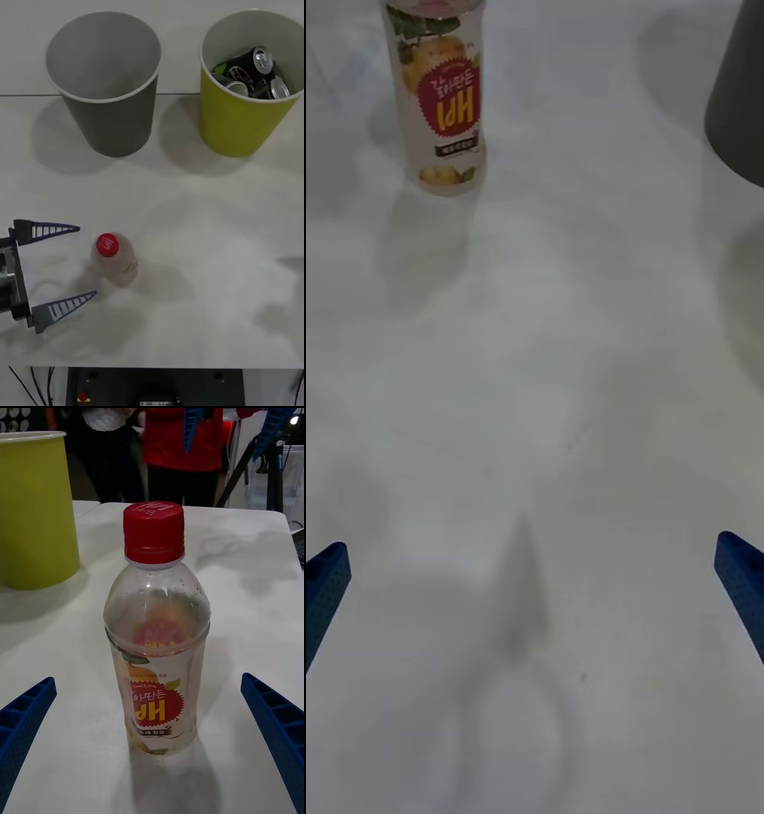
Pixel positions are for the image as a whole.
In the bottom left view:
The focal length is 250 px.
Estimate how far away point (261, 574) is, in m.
0.466
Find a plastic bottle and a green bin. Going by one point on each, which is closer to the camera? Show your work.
Plastic bottle: at (157, 631), depth ≈ 13.4 cm
Green bin: at (32, 509), depth ≈ 37.4 cm
Compare the depths: 13.4 < 37.4
Closer: plastic bottle
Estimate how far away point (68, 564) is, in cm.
46.5
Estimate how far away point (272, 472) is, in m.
1.151
